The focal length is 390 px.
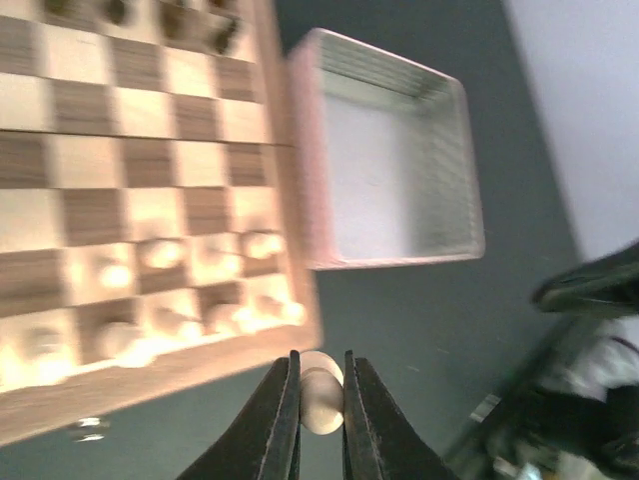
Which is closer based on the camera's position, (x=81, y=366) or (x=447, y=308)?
(x=81, y=366)

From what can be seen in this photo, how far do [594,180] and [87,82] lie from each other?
0.671m

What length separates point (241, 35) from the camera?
0.879ft

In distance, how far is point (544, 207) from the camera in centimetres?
54.8

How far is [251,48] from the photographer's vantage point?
0.271 metres

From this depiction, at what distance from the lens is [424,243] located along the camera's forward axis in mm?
383

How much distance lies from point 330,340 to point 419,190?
177 mm

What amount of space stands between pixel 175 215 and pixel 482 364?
35.4 centimetres

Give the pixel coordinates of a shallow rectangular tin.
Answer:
[468,150]

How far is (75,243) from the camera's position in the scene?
0.196 m

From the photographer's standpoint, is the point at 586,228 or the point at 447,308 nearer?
the point at 447,308

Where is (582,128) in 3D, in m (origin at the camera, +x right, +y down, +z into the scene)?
(0.397, -0.172, 0.588)

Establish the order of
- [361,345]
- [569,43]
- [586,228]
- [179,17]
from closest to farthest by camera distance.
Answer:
[179,17] → [361,345] → [569,43] → [586,228]

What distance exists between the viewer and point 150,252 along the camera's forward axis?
0.215 meters

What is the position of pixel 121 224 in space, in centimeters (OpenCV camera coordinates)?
(-10.7, -0.9, 20.9)

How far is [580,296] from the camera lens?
0.161 metres

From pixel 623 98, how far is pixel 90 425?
707 mm

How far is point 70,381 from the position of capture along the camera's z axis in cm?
18.8
